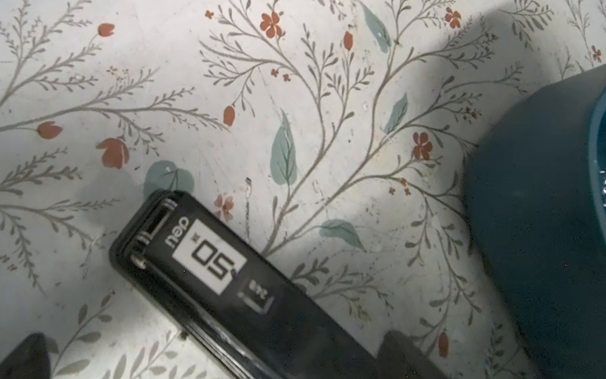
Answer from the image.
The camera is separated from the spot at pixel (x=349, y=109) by 21.1 centimeters.
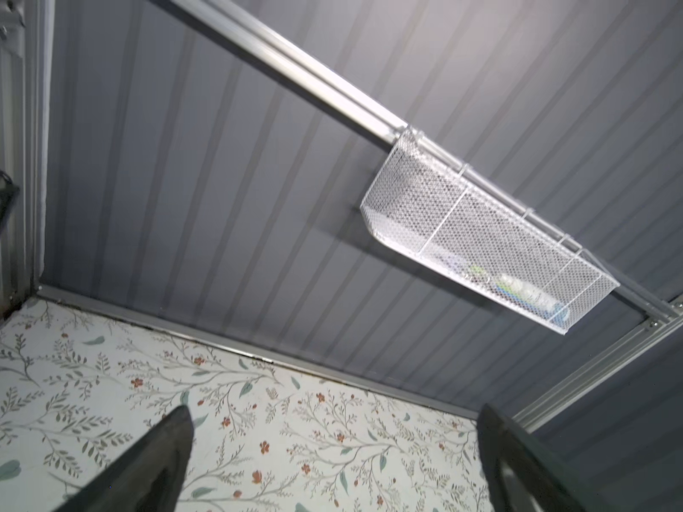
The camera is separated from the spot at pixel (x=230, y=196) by 44.0 centimeters.
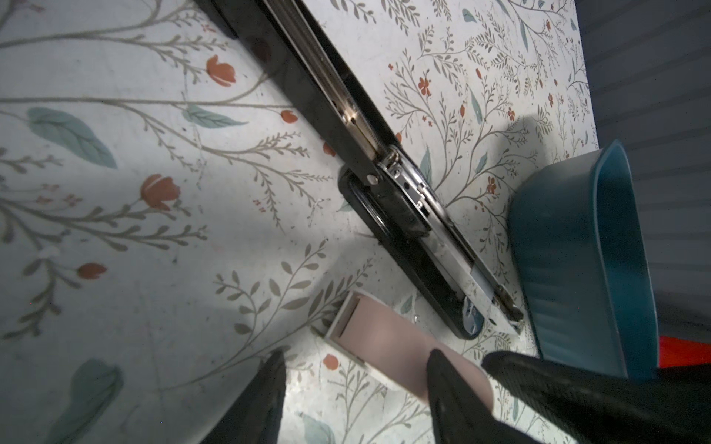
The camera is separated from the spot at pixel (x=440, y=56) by 19.7 centimeters.
